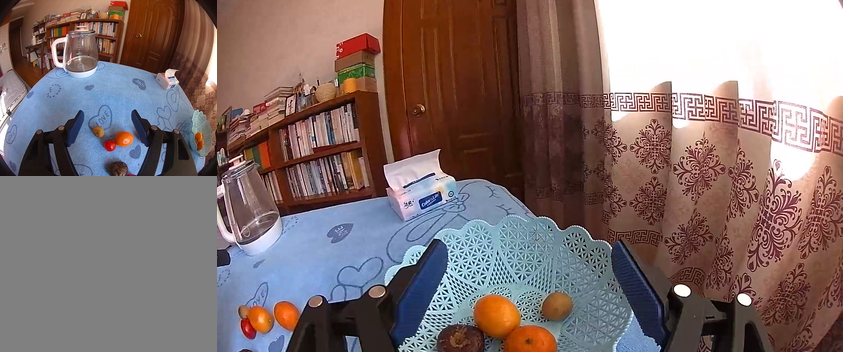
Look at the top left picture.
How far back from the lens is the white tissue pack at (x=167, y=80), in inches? 12.7 in.
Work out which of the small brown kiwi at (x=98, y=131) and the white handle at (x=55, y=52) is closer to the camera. The small brown kiwi.
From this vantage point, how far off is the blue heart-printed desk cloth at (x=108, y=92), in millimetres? 284 mm.
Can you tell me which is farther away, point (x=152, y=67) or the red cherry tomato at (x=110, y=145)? Point (x=152, y=67).
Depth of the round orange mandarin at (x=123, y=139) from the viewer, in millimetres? 149 mm.
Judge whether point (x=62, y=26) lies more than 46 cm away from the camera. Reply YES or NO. YES.
